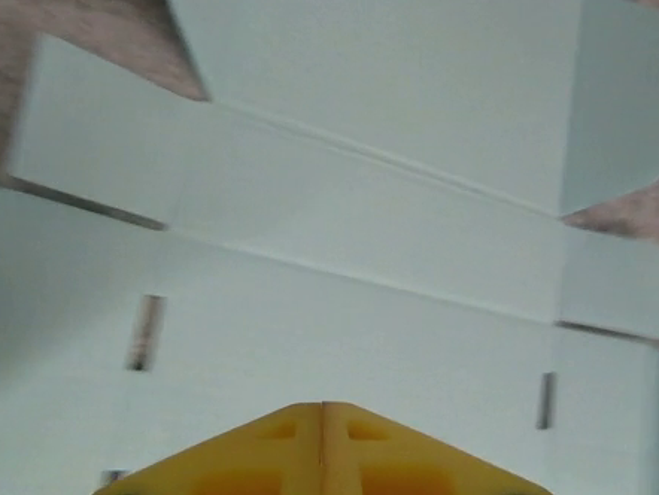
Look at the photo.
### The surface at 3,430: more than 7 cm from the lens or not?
Yes

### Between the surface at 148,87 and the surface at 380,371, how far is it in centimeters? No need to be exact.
~11 cm

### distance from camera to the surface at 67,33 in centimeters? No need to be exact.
~15 cm

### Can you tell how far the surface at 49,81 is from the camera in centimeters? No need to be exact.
~15 cm

